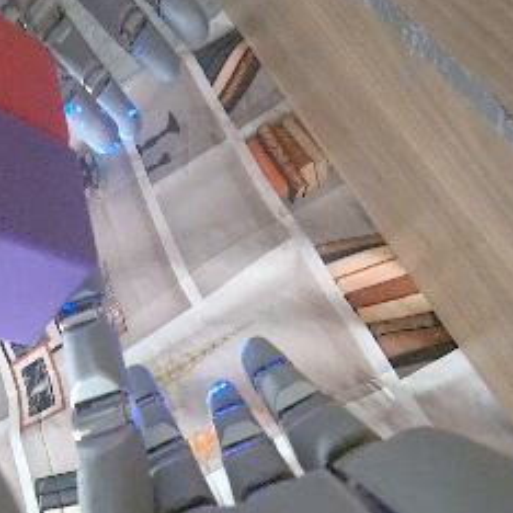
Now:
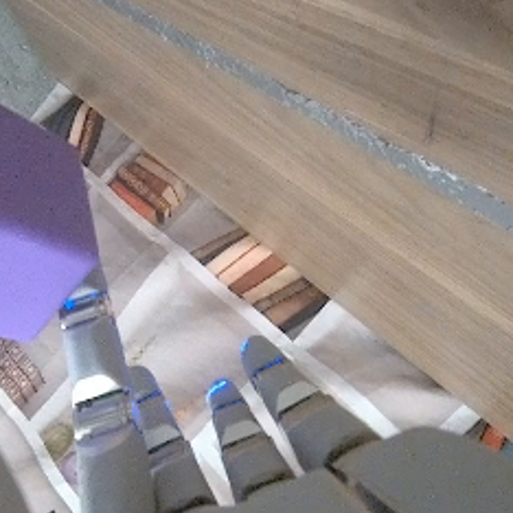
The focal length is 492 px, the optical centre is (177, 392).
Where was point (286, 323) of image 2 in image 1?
[399, 357]
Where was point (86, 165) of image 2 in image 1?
[228, 114]
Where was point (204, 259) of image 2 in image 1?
[328, 257]
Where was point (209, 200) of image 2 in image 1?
[352, 192]
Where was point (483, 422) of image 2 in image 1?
out of view
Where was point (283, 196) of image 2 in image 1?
[447, 224]
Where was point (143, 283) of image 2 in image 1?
[253, 262]
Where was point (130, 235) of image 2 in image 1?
[255, 205]
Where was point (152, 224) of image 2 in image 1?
[281, 200]
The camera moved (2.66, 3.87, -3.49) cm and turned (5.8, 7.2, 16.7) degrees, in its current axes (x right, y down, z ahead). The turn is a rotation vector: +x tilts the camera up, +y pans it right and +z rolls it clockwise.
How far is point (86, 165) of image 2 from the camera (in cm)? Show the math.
Match in image 1: (228, 114)
Lens distortion: small, but non-square pixels can throw off triangulation
Depth by eye ≈ 82.0 cm
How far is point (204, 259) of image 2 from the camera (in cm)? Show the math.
Match in image 1: (328, 257)
Lens distortion: small, but non-square pixels can throw off triangulation
Depth by eye ≈ 64.9 cm
